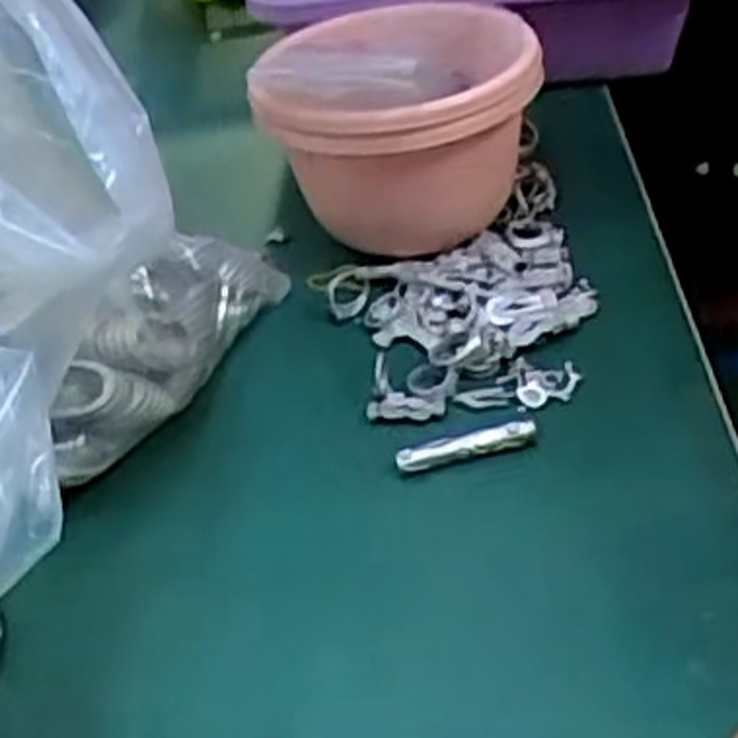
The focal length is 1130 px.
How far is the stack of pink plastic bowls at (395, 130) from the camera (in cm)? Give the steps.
Edges: (246, 83), (543, 83)
Real span: about 15.5 cm
Apparent span = 543 - 246 = 297 px
Distance = focal length * real span / apparent span = 1130 * 15.5 / 297 = 59.0 cm
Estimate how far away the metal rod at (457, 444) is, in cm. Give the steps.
Edges: (395, 464), (537, 429)
Real span: about 6.2 cm
Apparent span = sqrt((537 - 395)^2 + (464 - 429)^2) = 146 px
Distance = focal length * real span / apparent span = 1130 * 6.2 / 146 = 48.0 cm
